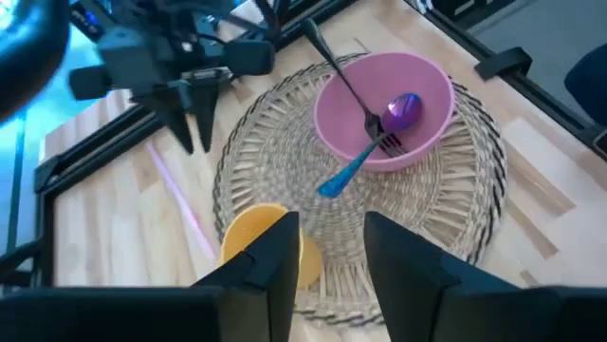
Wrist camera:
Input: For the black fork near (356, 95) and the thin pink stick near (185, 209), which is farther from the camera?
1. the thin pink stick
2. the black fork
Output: 1
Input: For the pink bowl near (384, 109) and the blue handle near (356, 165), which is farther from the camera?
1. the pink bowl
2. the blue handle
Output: 1
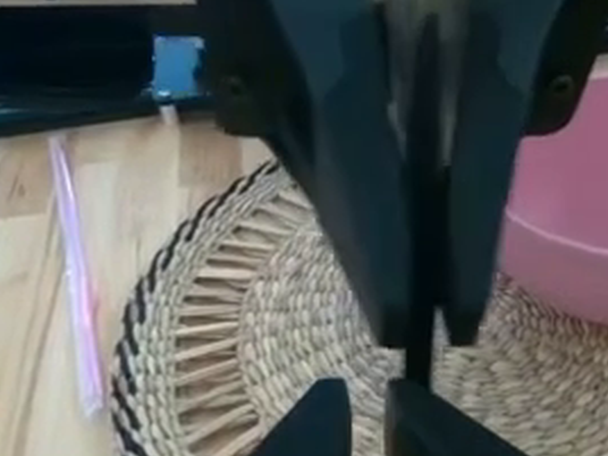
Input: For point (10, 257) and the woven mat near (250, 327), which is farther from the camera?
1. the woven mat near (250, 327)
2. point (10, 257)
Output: 2
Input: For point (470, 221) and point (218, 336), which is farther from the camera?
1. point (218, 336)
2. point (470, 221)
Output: 1
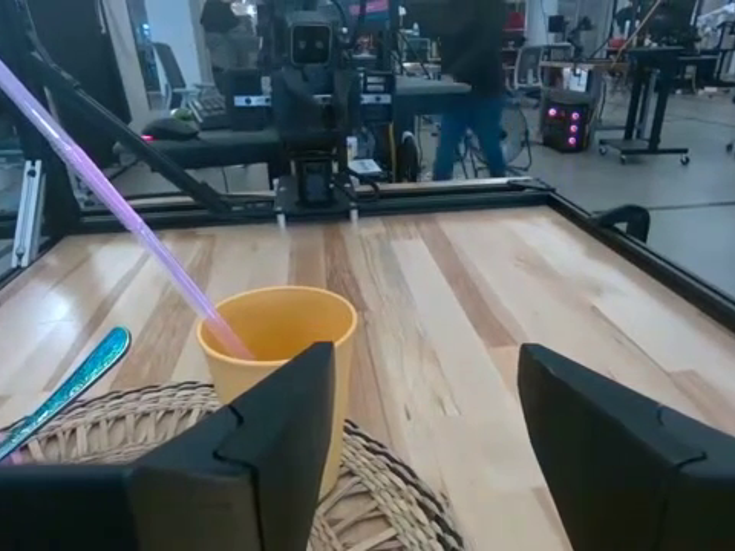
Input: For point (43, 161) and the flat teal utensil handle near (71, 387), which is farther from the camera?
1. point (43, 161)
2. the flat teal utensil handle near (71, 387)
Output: 1
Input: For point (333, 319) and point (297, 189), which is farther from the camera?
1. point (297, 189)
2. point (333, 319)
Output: 1
